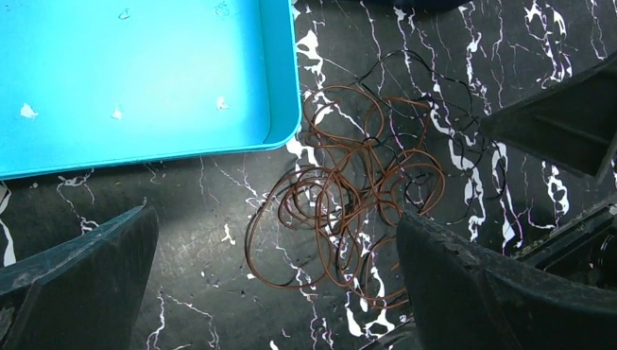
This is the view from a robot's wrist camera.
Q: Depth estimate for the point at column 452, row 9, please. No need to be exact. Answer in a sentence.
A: In this image, the depth of the point at column 452, row 9 is roughly 354 mm.
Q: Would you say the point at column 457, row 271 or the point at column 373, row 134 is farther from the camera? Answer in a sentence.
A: Comparing the point at column 373, row 134 and the point at column 457, row 271, the more distant object is the point at column 373, row 134.
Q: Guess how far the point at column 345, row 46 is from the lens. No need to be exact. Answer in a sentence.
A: The point at column 345, row 46 is at a depth of 317 mm.
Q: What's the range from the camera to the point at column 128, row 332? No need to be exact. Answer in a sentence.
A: In this image, the depth of the point at column 128, row 332 is roughly 122 mm.
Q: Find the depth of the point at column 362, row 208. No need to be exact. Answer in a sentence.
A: Looking through the camera, the point at column 362, row 208 is about 329 mm away.
